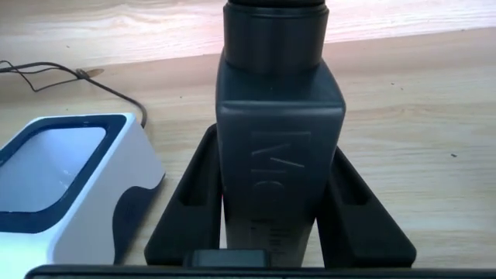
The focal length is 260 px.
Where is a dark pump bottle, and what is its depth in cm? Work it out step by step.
Location: (281, 108)
Edges: (218, 133), (339, 133)
Span in pixels = 339 - 218 = 121 px
True span: about 3.1 cm
Depth = focal length * true span / span in pixels = 260 * 3.1 / 121 = 6.7 cm
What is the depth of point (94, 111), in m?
0.351
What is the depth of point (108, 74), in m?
0.459
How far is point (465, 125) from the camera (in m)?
0.228
